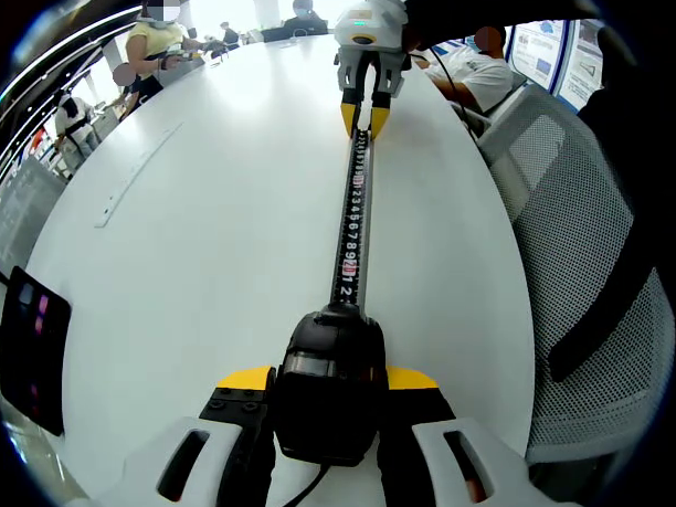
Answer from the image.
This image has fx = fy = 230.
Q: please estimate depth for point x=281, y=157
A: Approximately 28.4 cm.
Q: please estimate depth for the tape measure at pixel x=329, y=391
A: Approximately 7.4 cm.
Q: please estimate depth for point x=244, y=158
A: Approximately 28.7 cm.
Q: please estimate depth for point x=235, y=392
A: Approximately 7.9 cm.
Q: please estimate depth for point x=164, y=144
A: Approximately 34.6 cm.
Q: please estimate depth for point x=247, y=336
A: Approximately 17.4 cm.
